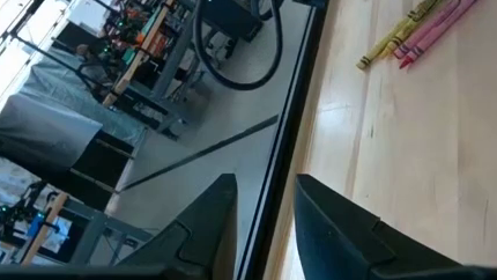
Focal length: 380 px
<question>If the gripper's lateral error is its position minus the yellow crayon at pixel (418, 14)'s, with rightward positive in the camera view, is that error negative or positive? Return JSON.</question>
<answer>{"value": "negative"}</answer>
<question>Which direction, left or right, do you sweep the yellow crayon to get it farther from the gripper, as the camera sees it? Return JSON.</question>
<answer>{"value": "right"}</answer>
